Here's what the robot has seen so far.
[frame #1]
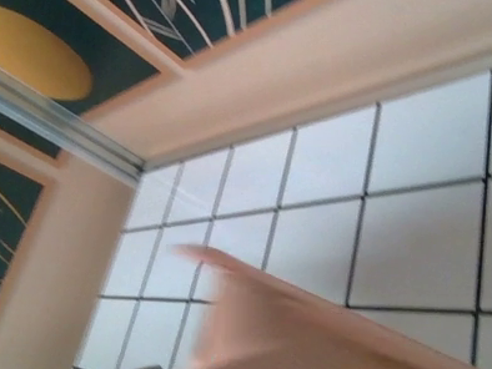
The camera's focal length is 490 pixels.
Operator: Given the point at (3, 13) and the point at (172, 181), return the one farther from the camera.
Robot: The farther one is the point at (172, 181).
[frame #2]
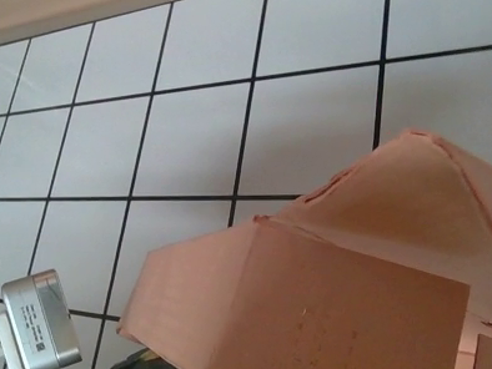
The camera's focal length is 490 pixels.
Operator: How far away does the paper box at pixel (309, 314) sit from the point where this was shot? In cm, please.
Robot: 11.3 centimeters.
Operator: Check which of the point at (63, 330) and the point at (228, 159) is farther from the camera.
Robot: The point at (228, 159) sits farther back.
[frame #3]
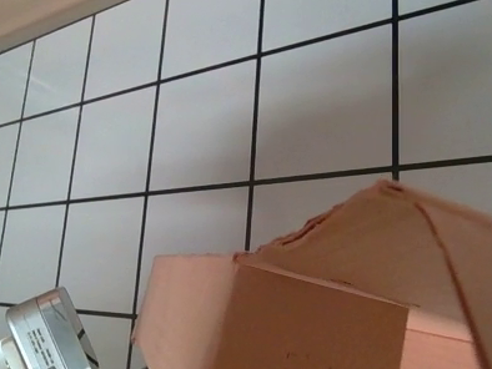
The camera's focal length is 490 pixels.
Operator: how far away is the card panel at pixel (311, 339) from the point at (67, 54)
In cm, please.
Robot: 48.7 centimeters or so.
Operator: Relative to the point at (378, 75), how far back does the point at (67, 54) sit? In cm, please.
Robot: The gap is 19.0 centimeters.
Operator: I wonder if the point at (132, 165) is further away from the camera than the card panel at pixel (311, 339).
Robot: Yep.
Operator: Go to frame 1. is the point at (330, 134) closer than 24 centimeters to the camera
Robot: Nope.
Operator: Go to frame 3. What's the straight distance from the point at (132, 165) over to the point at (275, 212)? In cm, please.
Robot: My estimate is 14.8 centimeters.
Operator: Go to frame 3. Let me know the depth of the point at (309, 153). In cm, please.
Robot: That's 33.6 centimeters.
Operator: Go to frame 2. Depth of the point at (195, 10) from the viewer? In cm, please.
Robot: It's about 46.0 centimeters away.
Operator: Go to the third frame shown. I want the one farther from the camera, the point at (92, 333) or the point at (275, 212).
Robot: The point at (92, 333), I'd say.
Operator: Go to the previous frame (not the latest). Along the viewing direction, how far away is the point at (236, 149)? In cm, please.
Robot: Roughly 38.4 centimeters.
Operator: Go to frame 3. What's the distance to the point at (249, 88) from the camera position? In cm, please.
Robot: 37.8 centimeters or so.
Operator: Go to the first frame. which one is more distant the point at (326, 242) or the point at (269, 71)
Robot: It would be the point at (269, 71).
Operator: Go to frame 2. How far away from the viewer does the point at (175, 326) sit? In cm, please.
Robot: It's 14.2 centimeters away.
